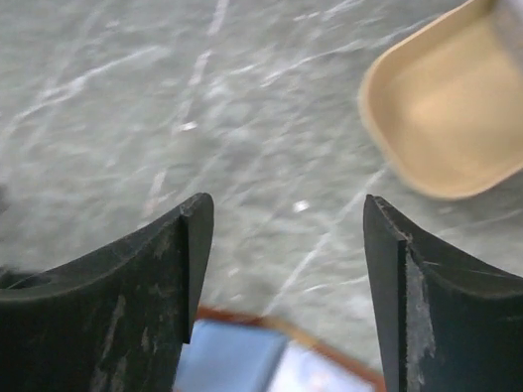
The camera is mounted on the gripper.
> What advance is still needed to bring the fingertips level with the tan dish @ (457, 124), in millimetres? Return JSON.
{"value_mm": 117}
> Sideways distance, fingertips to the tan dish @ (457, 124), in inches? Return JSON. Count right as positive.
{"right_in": 4}
